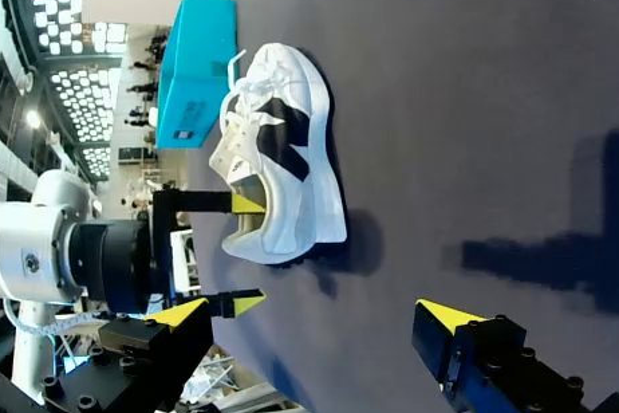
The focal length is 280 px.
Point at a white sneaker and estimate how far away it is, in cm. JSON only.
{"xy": [269, 157], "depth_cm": 27.6}
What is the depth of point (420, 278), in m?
0.230
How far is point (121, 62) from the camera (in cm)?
504.5
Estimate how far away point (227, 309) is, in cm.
26.2
